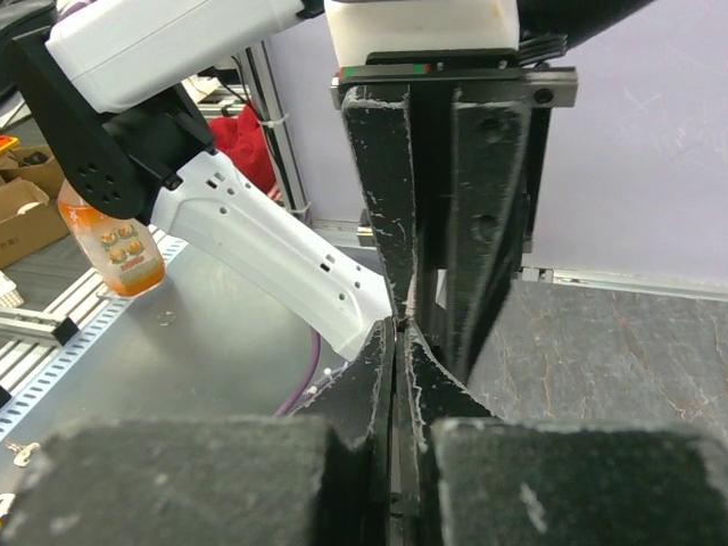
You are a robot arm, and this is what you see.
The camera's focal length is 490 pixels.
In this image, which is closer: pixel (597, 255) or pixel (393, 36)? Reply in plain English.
Looking at pixel (597, 255) and pixel (393, 36), what sits nearer the lens is pixel (393, 36).
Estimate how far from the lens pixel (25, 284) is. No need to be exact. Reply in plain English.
Pixel (25, 284) has a depth from the camera of 220 cm.
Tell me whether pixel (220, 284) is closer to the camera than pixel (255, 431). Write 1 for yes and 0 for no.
0
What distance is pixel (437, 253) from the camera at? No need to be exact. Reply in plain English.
Pixel (437, 253) has a depth from the camera of 17 cm.
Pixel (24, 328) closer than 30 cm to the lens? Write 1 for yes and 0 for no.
0
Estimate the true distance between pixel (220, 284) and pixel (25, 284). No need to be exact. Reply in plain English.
Between pixel (220, 284) and pixel (25, 284), the distance is 194 cm.
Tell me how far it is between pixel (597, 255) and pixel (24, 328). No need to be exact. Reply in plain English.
The distance of pixel (597, 255) from pixel (24, 328) is about 76 cm.
